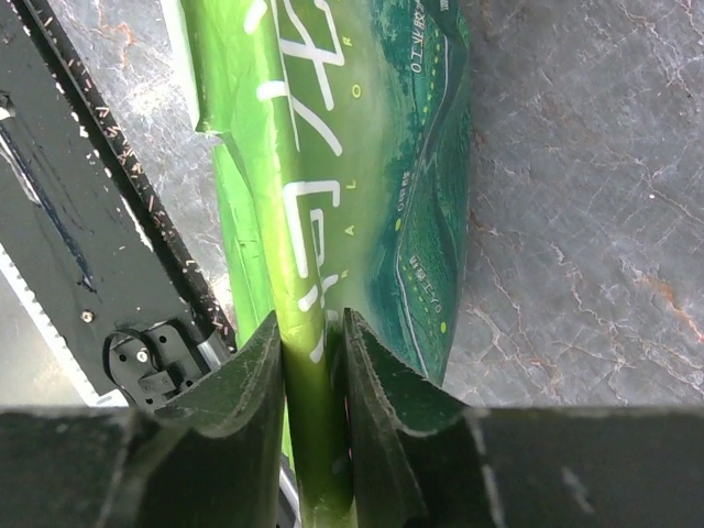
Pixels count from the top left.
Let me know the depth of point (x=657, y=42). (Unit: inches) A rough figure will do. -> 11
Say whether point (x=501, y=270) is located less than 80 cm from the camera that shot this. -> yes
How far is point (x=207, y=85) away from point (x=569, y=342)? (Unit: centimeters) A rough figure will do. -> 29
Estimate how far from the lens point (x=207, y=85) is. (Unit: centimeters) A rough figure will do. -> 12
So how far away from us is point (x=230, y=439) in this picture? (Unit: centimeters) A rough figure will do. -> 6
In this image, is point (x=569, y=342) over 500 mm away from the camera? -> no
